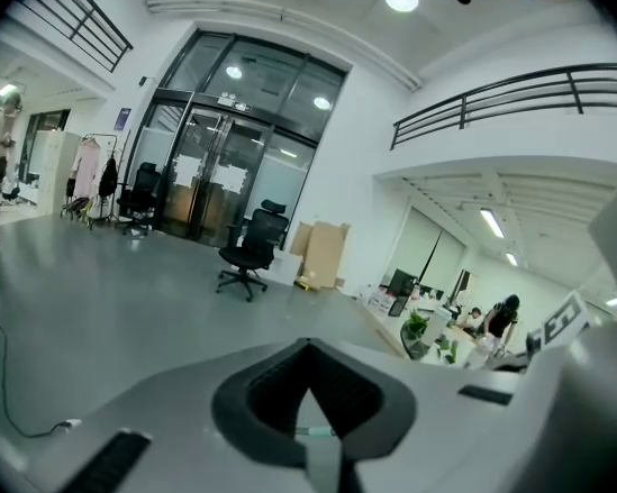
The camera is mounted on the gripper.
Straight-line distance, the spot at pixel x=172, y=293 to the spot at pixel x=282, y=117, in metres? My estimate is 3.25 metres.
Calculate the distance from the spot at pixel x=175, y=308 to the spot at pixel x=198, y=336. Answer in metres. Just about 0.39 metres.
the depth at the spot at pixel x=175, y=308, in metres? Its depth is about 1.23 metres.
